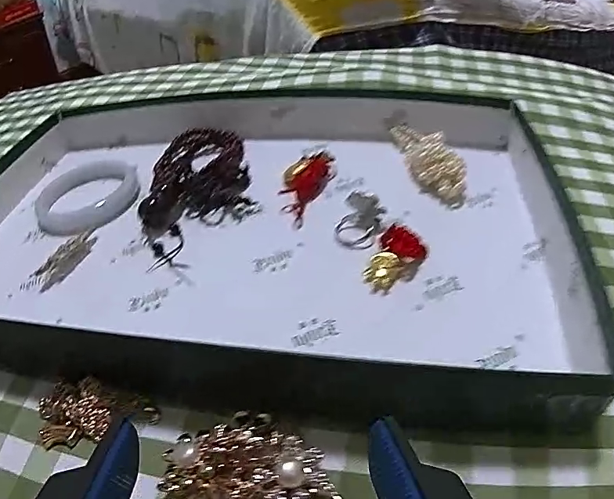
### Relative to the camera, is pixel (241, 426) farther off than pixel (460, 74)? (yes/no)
No.

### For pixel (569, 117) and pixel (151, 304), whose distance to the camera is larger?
Pixel (569, 117) lies farther out.

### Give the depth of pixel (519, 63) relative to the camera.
About 48.2 cm from the camera.

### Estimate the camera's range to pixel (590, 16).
87.5 cm.

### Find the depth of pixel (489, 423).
Its depth is about 14.5 cm.

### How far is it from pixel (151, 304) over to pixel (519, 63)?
The distance is about 48.0 cm.

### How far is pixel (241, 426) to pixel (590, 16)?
Approximately 116.4 cm.

